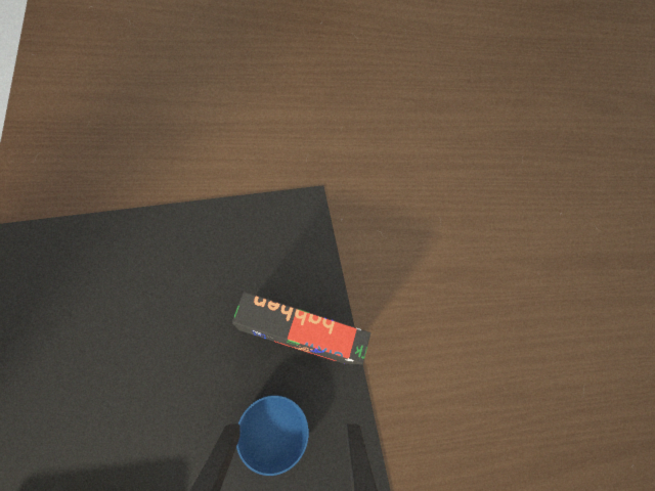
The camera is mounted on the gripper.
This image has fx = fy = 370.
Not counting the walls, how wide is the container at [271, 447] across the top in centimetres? 5.1
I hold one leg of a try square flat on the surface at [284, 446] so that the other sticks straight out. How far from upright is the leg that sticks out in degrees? 0
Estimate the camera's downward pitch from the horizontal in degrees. 71
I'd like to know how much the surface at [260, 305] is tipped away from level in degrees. 0
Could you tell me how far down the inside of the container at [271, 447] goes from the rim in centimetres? 2.0
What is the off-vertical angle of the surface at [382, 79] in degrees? 90
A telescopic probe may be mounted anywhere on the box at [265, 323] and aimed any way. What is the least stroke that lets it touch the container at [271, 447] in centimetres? 3.8
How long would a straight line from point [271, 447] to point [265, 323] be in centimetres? 11.2
